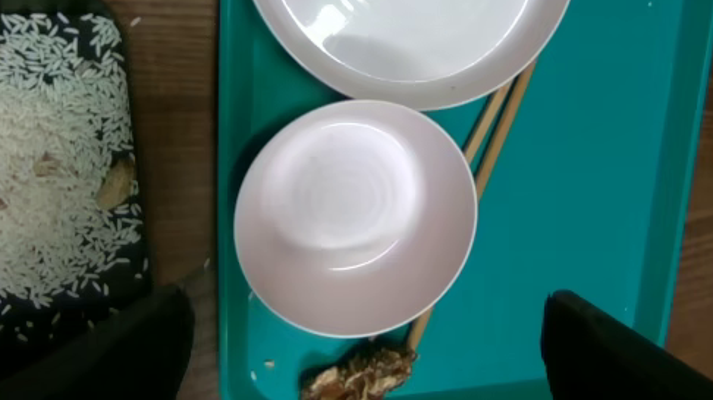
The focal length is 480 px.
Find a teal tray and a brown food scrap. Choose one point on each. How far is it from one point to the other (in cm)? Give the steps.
Teal tray: pixel (584, 200), depth: about 31.5 cm
Brown food scrap: pixel (115, 188), depth: about 24.2 cm
Gap in the image plane: about 27.3 cm
Depth gap = 31.5 - 24.2 = 7.3 cm
Total distance = sqrt(gap in the image plane^2 + depth gap^2) = sqrt(27.3^2 + 7.3^2) = 28.3 cm
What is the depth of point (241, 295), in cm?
26.7
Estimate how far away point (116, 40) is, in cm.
23.4
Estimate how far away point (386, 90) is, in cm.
25.9
